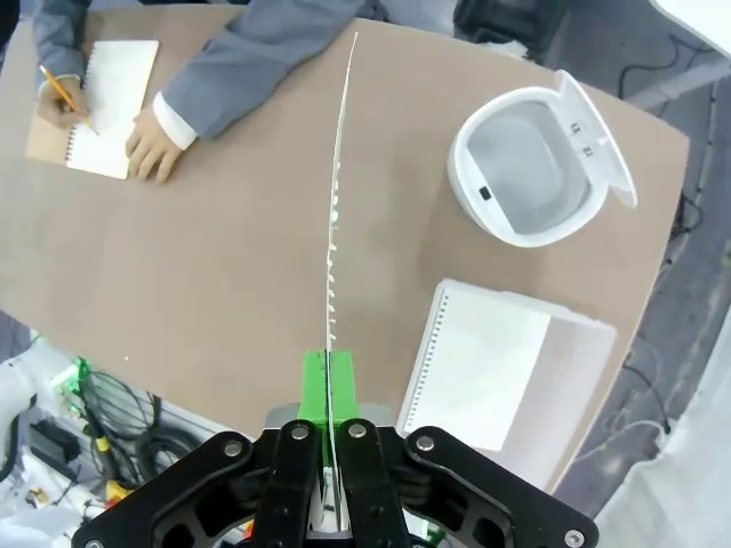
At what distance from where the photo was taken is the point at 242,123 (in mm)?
483

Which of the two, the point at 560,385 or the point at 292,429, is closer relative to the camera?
the point at 292,429

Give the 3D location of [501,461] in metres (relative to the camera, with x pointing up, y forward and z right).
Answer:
(-0.256, 0.533, 0.194)

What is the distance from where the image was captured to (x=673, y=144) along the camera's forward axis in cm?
41.0

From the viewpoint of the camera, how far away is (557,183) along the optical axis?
0.443 meters

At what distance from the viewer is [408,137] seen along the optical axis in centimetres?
46.1

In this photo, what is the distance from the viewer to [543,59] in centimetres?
116.3

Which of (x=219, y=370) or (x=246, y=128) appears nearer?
(x=246, y=128)

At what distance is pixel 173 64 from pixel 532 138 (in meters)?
0.481

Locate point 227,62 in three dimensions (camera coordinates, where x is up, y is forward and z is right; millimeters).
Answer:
(258, 420, -161)

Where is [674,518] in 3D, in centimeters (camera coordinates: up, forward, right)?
(-86.9, 102.9, 113.5)

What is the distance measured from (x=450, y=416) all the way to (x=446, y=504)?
1.510 ft

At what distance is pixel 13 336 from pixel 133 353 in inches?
77.89

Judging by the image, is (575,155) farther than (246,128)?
No

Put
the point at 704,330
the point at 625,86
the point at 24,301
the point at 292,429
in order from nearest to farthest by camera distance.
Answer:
the point at 292,429 → the point at 24,301 → the point at 625,86 → the point at 704,330

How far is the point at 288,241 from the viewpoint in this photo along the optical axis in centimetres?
50.8

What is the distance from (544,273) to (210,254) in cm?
42.7

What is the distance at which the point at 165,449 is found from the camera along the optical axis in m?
0.786

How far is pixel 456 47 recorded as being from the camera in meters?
0.428

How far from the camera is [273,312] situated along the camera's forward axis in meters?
0.532

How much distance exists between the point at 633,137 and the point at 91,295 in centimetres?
81.9

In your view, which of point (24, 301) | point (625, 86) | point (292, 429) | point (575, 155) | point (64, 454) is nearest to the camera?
point (292, 429)

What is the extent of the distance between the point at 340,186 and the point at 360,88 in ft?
0.398
